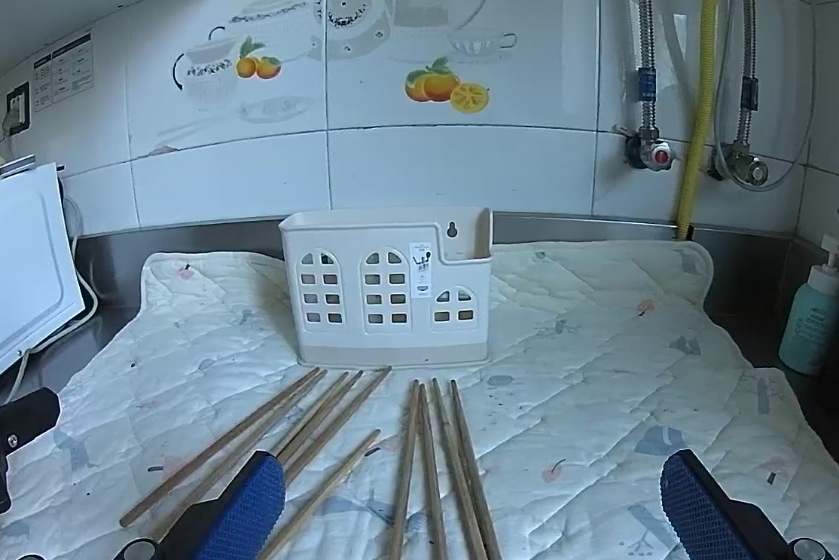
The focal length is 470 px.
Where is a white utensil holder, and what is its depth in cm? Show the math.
Pixel: (392, 286)
Endpoints: (290, 289), (490, 285)
Size in pixels = √((490 - 290)² + (289 - 285)²) = 200 px
Real size ≈ 18.7 cm
Depth = focal length × real size / size in pixels = 470 × 18.7 / 200 = 43.9 cm
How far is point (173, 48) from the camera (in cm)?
45.8
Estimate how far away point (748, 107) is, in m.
0.445
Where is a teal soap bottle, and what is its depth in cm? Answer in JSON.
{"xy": [819, 300], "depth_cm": 40.9}
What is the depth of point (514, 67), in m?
0.486
